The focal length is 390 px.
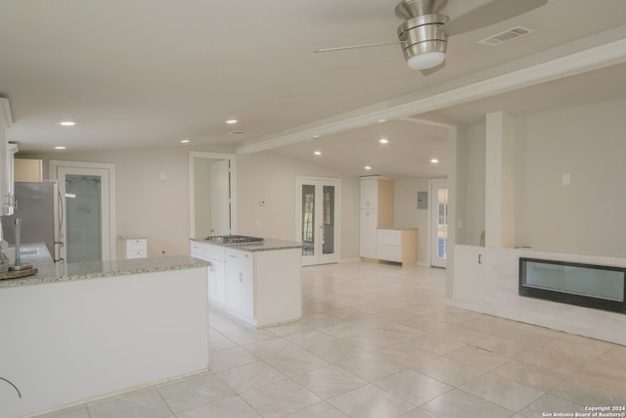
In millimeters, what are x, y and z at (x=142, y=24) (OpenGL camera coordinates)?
(-766, 826, -1745)

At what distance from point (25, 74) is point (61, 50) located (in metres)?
0.51

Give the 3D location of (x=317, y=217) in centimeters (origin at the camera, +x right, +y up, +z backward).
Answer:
(10, -20, -891)

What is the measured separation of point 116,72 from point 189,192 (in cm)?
472

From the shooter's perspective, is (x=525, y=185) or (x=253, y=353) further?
(x=525, y=185)

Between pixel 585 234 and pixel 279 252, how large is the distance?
11.6ft

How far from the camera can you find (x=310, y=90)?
348 cm

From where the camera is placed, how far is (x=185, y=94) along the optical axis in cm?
306

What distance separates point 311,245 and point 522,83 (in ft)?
20.7

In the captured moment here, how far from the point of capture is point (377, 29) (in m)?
2.15

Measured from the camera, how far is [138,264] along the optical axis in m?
3.09

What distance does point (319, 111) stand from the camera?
4.51 meters

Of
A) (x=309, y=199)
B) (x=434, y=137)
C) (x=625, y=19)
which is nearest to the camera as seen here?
(x=625, y=19)

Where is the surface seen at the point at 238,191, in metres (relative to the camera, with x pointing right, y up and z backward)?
(-1.47, 0.35, -7.63)

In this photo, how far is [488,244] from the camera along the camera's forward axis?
189 inches

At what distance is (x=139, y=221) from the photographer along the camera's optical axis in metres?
6.45

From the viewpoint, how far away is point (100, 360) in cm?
277

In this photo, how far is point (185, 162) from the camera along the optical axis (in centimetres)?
691

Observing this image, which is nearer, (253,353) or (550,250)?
(253,353)

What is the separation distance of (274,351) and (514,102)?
372 centimetres

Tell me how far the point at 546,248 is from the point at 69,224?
6676 millimetres

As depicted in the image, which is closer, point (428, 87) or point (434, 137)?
point (428, 87)

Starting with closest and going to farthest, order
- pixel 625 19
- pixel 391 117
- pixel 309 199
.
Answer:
pixel 625 19
pixel 391 117
pixel 309 199
